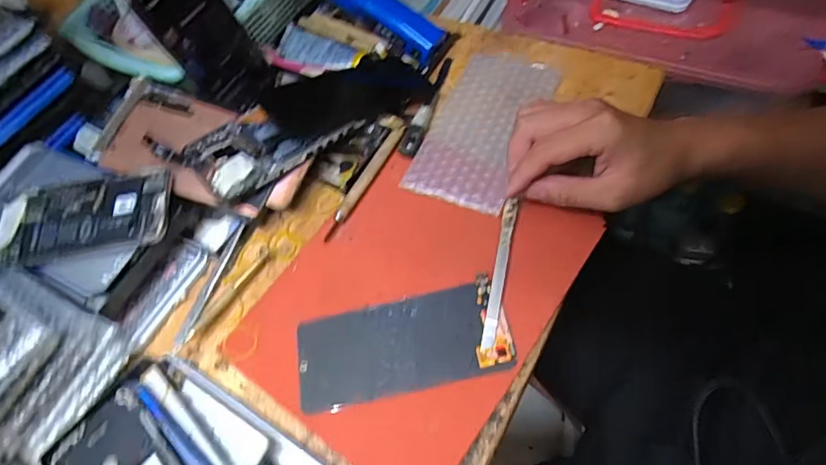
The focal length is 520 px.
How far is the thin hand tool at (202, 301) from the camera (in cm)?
43.7
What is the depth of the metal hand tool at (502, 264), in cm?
40.1
